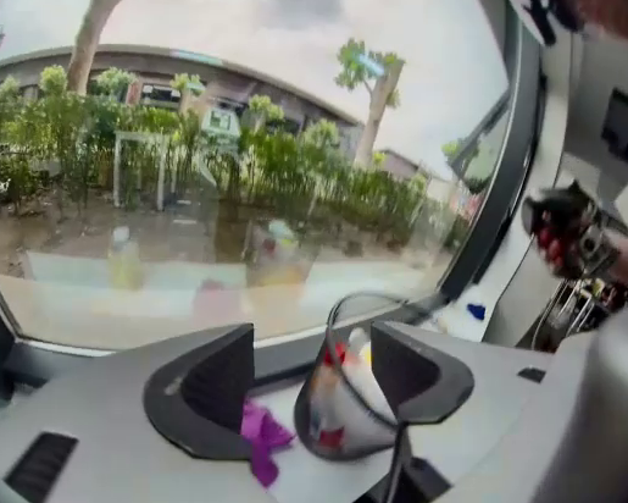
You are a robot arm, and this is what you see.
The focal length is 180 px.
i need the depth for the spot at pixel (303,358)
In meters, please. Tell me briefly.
In this image, the depth of the spot at pixel (303,358) is roughly 0.383 m.
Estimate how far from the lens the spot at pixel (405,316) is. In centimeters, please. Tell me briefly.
In camera coordinates, the spot at pixel (405,316) has a depth of 60.3 cm.
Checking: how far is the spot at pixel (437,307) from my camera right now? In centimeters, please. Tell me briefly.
Seen from the camera, the spot at pixel (437,307) lies at a depth of 76.2 cm.
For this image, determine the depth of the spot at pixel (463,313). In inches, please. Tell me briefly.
Along the camera's viewing axis, the spot at pixel (463,313) is 31.6 in out.
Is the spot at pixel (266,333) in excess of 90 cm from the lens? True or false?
False
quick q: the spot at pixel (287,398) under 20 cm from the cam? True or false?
False
